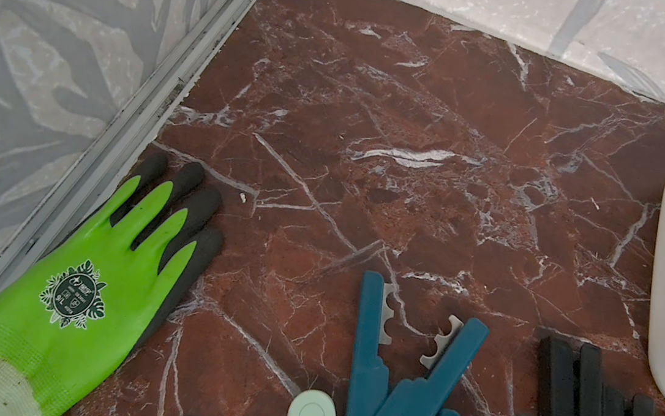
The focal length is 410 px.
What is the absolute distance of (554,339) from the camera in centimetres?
30.0

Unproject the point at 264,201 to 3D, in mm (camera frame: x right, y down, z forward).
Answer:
(-57, -5, 355)

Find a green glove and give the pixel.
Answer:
(74, 298)

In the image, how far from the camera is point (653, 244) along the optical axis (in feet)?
1.18

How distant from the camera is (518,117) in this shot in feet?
1.35

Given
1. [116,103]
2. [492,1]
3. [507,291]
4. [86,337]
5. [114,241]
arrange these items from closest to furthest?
[86,337] → [114,241] → [507,291] → [116,103] → [492,1]

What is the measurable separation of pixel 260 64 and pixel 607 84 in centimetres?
37.8

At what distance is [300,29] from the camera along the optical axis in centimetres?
44.2

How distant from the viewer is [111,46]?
402mm

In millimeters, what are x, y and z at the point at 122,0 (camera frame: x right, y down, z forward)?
(-193, -181, 392)

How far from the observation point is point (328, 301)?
1.058ft

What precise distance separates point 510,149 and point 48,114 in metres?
0.42

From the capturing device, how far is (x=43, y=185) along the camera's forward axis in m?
0.39

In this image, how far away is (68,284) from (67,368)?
53mm

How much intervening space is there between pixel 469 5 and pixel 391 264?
0.33m

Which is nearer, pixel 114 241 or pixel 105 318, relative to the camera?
pixel 105 318

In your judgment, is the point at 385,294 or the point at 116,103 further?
the point at 116,103

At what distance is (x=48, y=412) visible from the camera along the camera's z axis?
10.70 inches
